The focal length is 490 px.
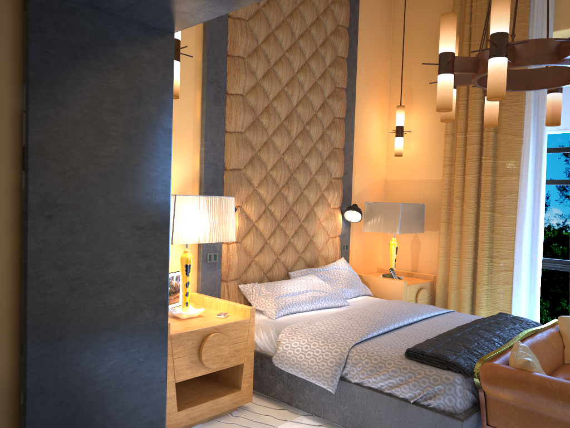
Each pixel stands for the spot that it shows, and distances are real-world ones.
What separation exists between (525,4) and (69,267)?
14.7ft

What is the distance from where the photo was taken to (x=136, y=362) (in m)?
2.05

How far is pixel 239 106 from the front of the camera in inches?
152

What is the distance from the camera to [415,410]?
8.74ft

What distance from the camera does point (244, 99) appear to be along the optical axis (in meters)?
3.93

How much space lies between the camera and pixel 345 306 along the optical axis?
4.20 meters

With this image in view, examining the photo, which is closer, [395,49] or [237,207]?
[237,207]

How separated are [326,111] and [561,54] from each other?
2.41 meters

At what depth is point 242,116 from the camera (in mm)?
3891

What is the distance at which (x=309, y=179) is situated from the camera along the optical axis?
454 centimetres

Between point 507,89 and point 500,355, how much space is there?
5.29 ft

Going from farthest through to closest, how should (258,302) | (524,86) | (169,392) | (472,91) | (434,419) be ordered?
(472,91) > (258,302) > (524,86) > (169,392) > (434,419)

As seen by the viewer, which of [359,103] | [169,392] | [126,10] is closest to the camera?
[126,10]

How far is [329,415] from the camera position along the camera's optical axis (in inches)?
121

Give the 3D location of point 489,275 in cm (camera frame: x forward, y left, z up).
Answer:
(467, -193, -48)

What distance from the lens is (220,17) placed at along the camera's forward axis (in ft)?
12.3

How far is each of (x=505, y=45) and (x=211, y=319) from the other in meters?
2.29

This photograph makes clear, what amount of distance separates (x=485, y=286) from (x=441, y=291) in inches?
18.3

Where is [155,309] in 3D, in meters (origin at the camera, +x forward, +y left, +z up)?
(2.10, 0.55, -0.36)

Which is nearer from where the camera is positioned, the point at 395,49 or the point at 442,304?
the point at 442,304

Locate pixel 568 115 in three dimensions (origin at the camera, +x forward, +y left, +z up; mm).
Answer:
(4534, -2606, 998)

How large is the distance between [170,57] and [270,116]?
6.80 feet

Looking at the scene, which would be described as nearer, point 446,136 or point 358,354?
point 358,354
